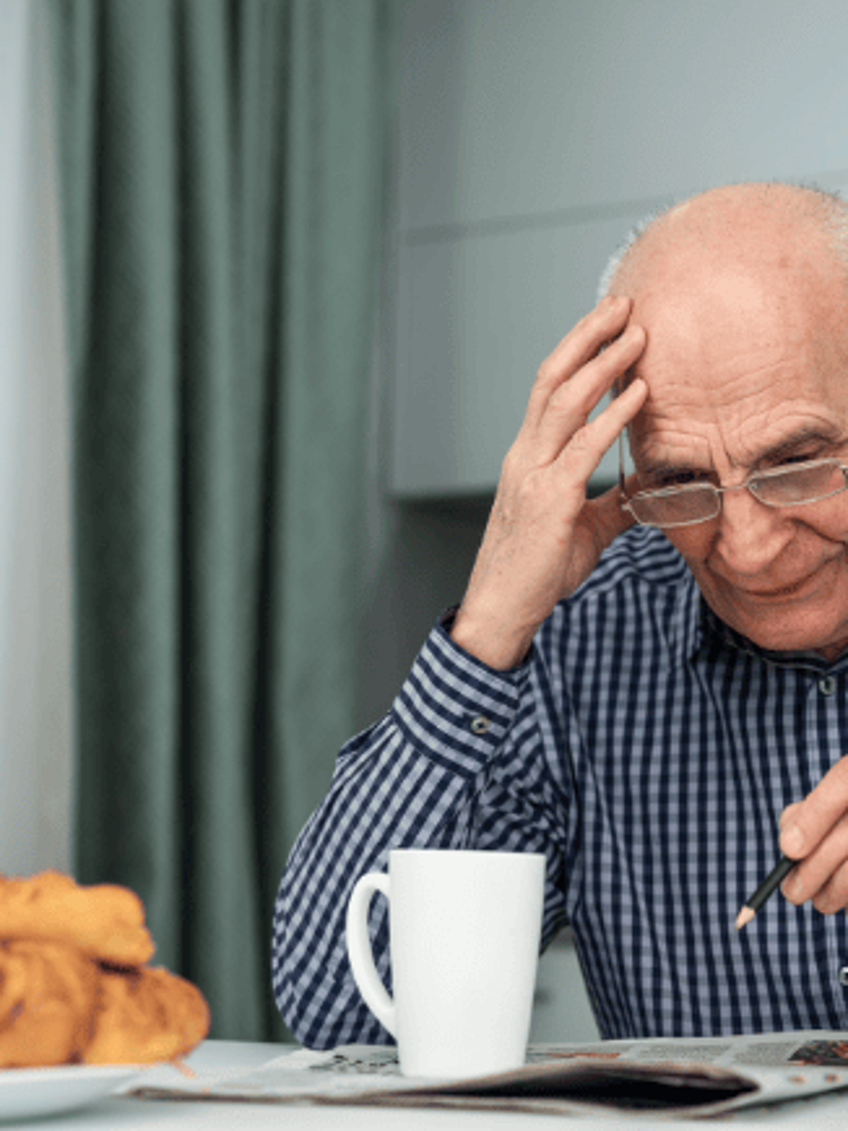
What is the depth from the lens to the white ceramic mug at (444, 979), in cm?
81.0
